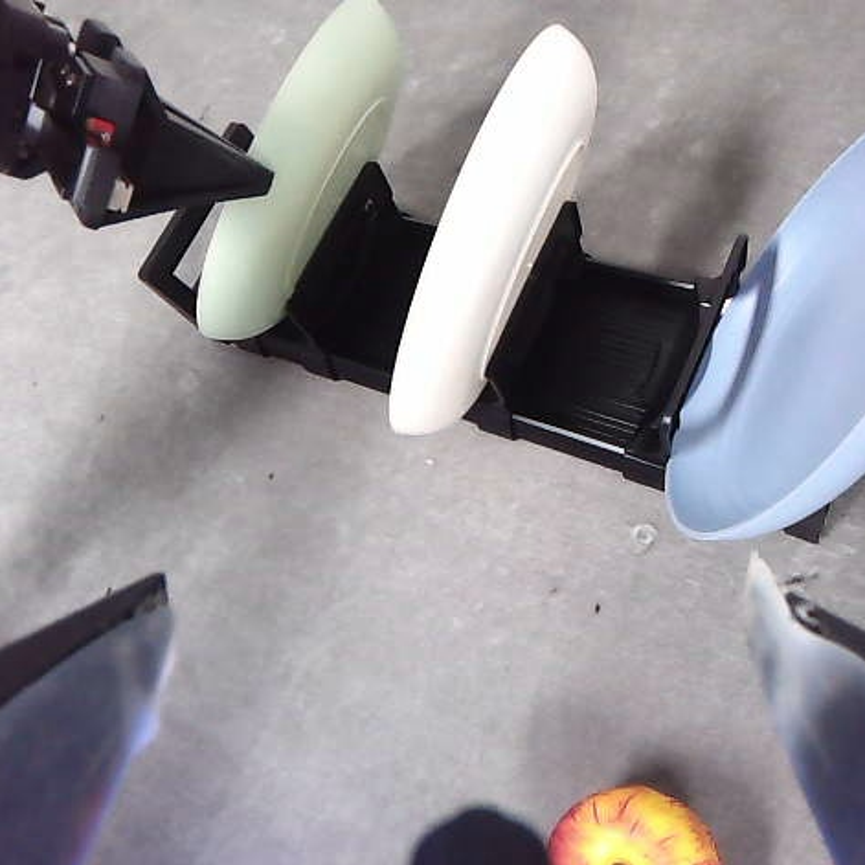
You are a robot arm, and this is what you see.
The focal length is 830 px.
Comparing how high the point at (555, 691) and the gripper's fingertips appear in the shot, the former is lower.
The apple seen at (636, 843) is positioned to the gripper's right.
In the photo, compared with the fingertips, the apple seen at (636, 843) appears lower.
